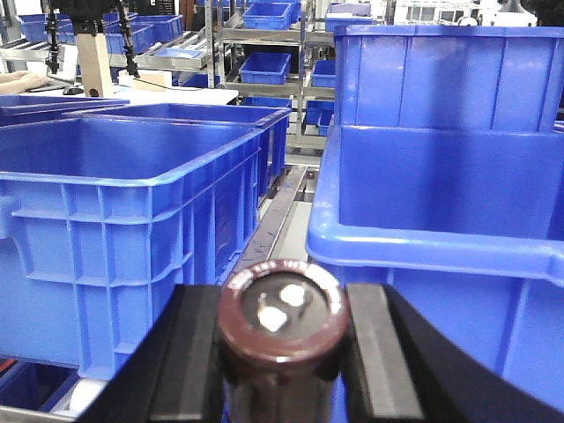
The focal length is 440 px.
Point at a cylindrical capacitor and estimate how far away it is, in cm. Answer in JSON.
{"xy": [283, 319], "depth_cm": 9.4}
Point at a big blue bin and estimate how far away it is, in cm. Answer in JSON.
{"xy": [447, 216], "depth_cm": 65.5}
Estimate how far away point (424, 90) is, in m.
0.634
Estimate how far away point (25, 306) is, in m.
0.342
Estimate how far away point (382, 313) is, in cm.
9.8
